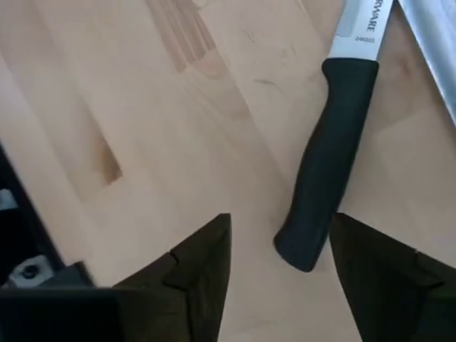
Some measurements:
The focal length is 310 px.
Prompt: sideways move needed to align with the blade @ column 361, row 27? Give it in cm. Round it. Say it as you would aloud.
Response: Four centimetres right.

Prompt: Compute the lateral displacement of the knife @ column 351, row 66 from the center of the fingertips. Give it in cm. Round it. Say it as you would aloud.
Response: Three centimetres right.

Prompt: From the tips of the fingers, how far forward along the approach axis is the blade @ column 361, row 27? Give it in cm. Round it. Say it as you would aloud.
Response: Five centimetres.

